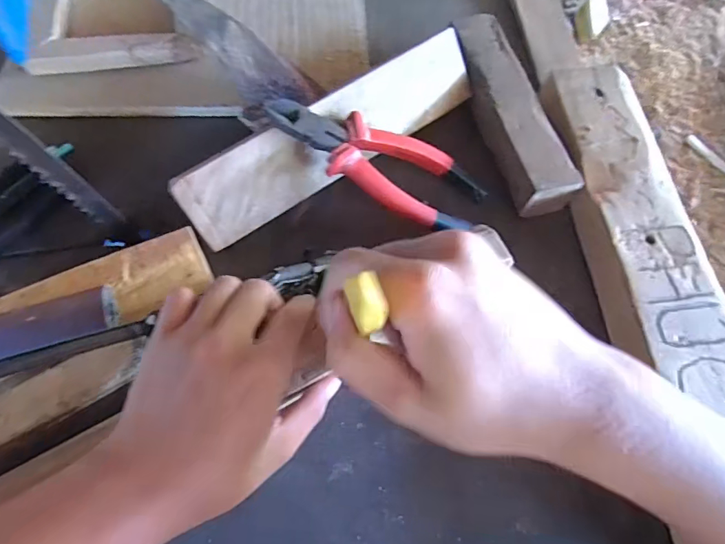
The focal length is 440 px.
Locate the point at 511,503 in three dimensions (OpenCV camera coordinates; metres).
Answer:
(0.094, 0.149, 0.297)

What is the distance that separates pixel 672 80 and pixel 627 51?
17.1cm

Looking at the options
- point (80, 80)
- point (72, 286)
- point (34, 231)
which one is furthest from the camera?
point (80, 80)

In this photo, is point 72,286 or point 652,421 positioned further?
point 72,286

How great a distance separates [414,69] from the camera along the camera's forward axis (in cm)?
36.7

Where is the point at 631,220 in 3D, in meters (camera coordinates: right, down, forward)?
(0.195, -0.038, 0.348)

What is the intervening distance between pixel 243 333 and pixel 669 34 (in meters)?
1.841

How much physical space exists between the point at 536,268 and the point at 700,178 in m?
1.409

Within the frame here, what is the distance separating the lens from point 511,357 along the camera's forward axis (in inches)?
6.75

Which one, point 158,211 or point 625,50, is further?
point 625,50

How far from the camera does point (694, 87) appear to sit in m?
1.514

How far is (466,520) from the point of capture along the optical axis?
290 mm

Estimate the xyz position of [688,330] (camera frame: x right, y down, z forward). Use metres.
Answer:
(0.212, 0.038, 0.316)

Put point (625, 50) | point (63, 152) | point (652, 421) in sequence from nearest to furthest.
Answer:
point (652, 421) < point (63, 152) < point (625, 50)

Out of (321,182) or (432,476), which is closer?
(432,476)

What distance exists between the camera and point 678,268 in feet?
1.102

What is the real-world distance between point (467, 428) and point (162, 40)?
406 millimetres

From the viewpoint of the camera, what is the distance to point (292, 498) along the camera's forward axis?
281 millimetres

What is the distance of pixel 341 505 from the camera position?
0.285m

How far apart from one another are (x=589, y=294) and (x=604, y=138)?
0.124 m

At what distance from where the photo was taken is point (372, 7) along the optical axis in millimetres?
457

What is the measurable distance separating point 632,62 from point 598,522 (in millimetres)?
1623

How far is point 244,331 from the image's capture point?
0.227 metres
